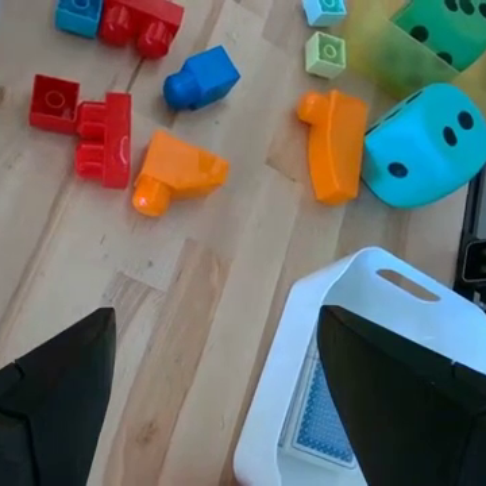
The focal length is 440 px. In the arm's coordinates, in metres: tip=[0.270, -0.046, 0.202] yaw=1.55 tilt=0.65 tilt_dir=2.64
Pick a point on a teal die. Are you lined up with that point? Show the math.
Teal die: at (429, 137)
Spot straight below the gripper: (94, 335)
Error right in the picture ≈ 0.251 m
Error up in the picture ≈ 0.157 m
Picture right, in the arm's axes = (cos(yaw), sin(yaw)) = (cos(1.55), sin(1.55)) = (0.021, 1.000)
Picture up, in the arm's axes = (-sin(yaw), cos(yaw)) = (-1.000, 0.021)
Move = error right * picture right + error up * picture up = 0.251 * (0.021, 1.000) + 0.157 * (-1.000, 0.021) = (-0.152, 0.254) m
New position = tip + move = (0.270, -0.046) + (-0.152, 0.254) = (0.118, 0.208) m
Distance to move = sqrt((-0.152)^2 + 0.254^2) = 0.296 m
Lined up (within 0.02 m)? 0.296 >= 0.02, so no
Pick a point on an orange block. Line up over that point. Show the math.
Orange block: at (184, 173)
Spot straight below the gripper: (94, 335)
Error right in the picture ≈ 0.056 m
Error up in the picture ≈ 0.117 m
Picture right, in the arm's axes = (cos(yaw), sin(yaw)) = (cos(1.55), sin(1.55)) = (0.021, 1.000)
Picture up, in the arm's axes = (-sin(yaw), cos(yaw)) = (-1.000, 0.021)
Move = error right * picture right + error up * picture up = 0.056 * (0.021, 1.000) + 0.117 * (-1.000, 0.021) = (-0.116, 0.058) m
New position = tip + move = (0.270, -0.046) + (-0.116, 0.058) = (0.154, 0.012) m
Distance to move = sqrt((-0.116)^2 + 0.058^2) = 0.130 m
Lined up already (within 0.02 m)? 0.130 >= 0.02, so no
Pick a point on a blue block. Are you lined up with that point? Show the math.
Blue block: at (205, 80)
Spot straight below the gripper: (94, 335)
Error right in the picture ≈ 0.075 m
Error up in the picture ≈ 0.199 m
Picture right, in the arm's axes = (cos(yaw), sin(yaw)) = (cos(1.55), sin(1.55)) = (0.021, 1.000)
Picture up, in the arm's axes = (-sin(yaw), cos(yaw)) = (-1.000, 0.021)
Move = error right * picture right + error up * picture up = 0.075 * (0.021, 1.000) + 0.199 * (-1.000, 0.021) = (-0.197, 0.079) m
New position = tip + move = (0.270, -0.046) + (-0.197, 0.079) = (0.073, 0.033) m
Distance to move = sqrt((-0.197)^2 + 0.079^2) = 0.212 m
Lined up (within 0.02 m)? 0.212 >= 0.02, so no
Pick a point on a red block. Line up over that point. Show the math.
Red block: at (145, 20)
Spot straight below the gripper: (94, 335)
Error right in the picture ≈ 0.026 m
Error up in the picture ≈ 0.246 m
Picture right, in the arm's axes = (cos(yaw), sin(yaw)) = (cos(1.55), sin(1.55)) = (0.021, 1.000)
Picture up, in the arm's axes = (-sin(yaw), cos(yaw)) = (-1.000, 0.021)
Move = error right * picture right + error up * picture up = 0.026 * (0.021, 1.000) + 0.246 * (-1.000, 0.021) = (-0.245, 0.031) m
New position = tip + move = (0.270, -0.046) + (-0.245, 0.031) = (0.025, -0.015) m
Distance to move = sqrt((-0.245)^2 + 0.031^2) = 0.247 m
Lined up already (within 0.02 m)? 0.247 >= 0.02, so no
